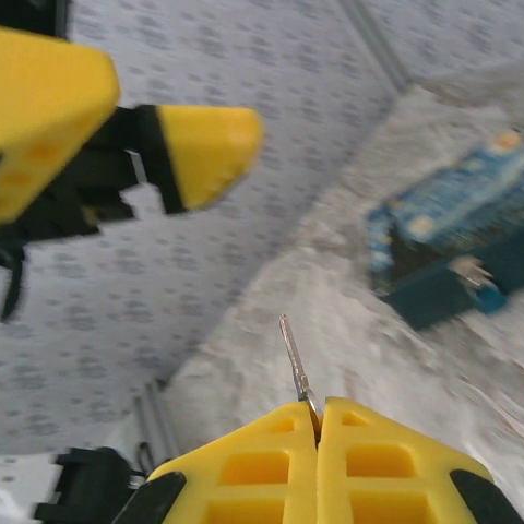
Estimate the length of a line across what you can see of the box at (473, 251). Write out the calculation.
True size ≈ 14.8 cm
Edges: (431, 176), (505, 306)
Apparent size = √((505 − 431)² + (306 − 176)²) = 150 px
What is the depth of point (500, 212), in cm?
34.6
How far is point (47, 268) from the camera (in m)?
0.63
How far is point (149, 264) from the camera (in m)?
0.70
